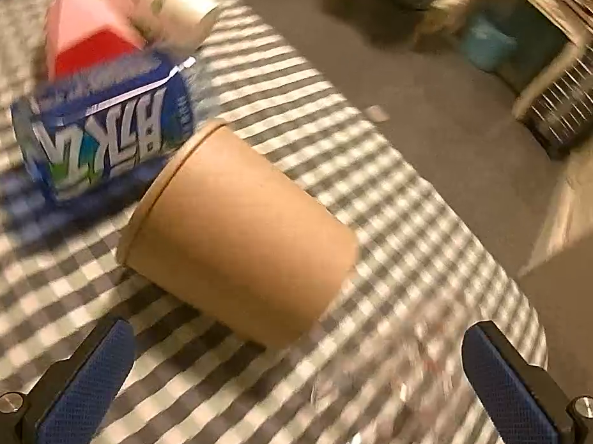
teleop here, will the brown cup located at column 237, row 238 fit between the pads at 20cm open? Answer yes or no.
Yes

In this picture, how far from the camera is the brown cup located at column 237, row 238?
Approximately 15.1cm

